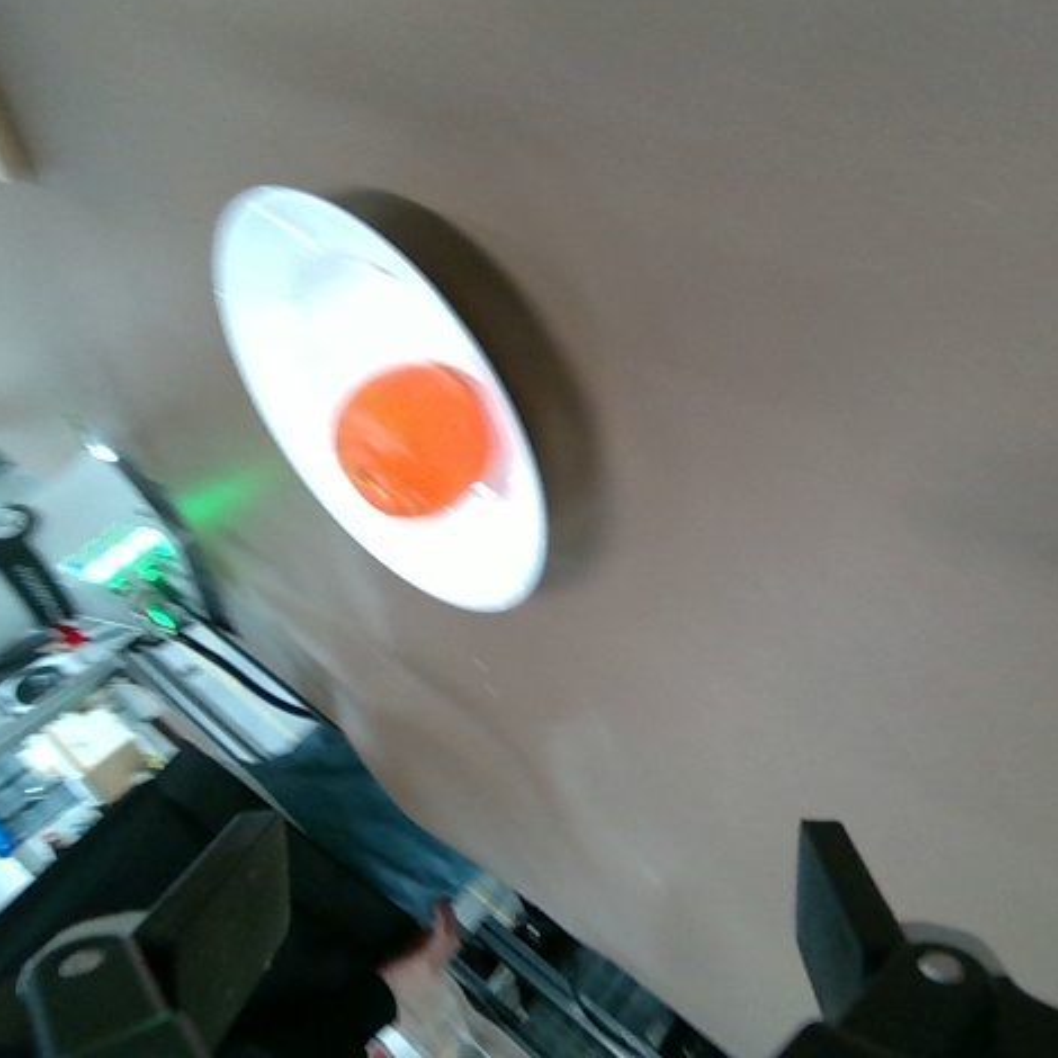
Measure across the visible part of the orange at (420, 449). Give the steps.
Real size ≈ 6.6 cm
Edge pixels: (383, 374), (449, 506)
Apparent size = √((449 − 383)² + (506 − 374)²) = 148 px
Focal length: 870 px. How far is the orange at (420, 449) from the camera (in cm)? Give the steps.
Distance = focal length × real size ÷ apparent size = 870 × 6.6 ÷ 148 = 38.8 cm
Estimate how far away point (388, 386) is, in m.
0.383
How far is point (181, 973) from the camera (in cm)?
11.4
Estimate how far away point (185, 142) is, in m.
0.454
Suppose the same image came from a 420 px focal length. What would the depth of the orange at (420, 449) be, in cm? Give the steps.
Distance = focal length × real size ÷ apparent size = 420 × 6.6 ÷ 148 = 18.7 cm
